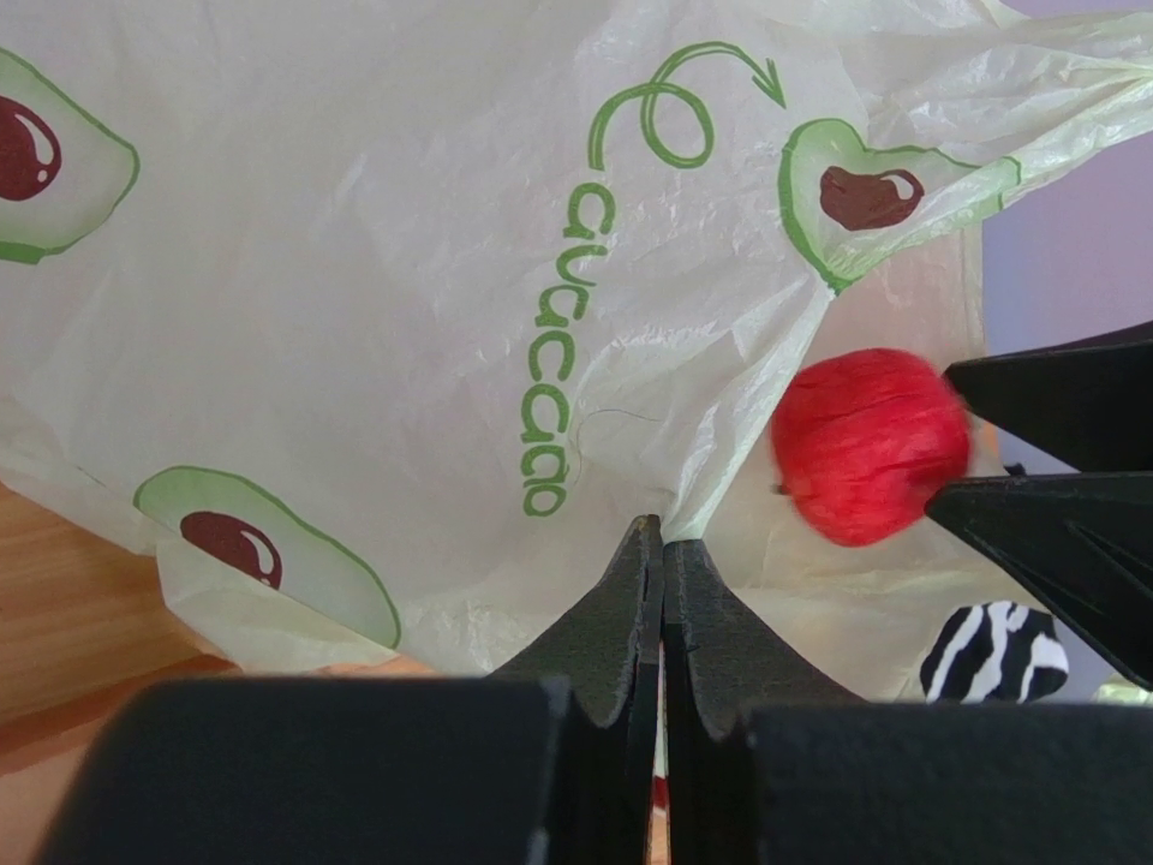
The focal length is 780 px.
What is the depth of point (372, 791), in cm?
3.1
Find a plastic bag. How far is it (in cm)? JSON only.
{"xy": [371, 272], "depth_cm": 14.9}
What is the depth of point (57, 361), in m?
0.158
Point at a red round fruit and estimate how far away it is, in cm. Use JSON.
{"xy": [867, 430], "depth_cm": 25.1}
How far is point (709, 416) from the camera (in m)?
0.141
